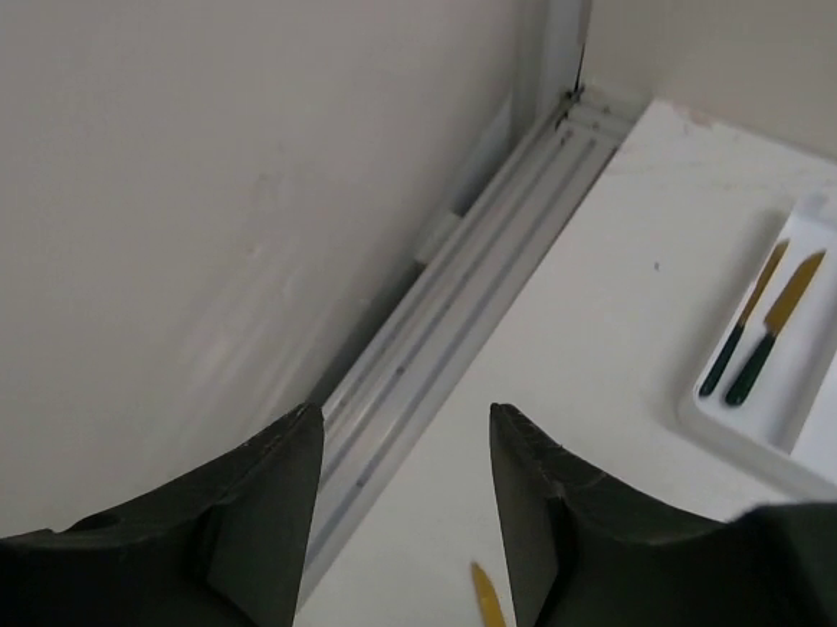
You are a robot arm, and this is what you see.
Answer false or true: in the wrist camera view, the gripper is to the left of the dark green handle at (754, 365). true
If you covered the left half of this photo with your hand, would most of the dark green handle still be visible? yes
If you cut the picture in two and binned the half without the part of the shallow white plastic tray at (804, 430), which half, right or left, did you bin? left
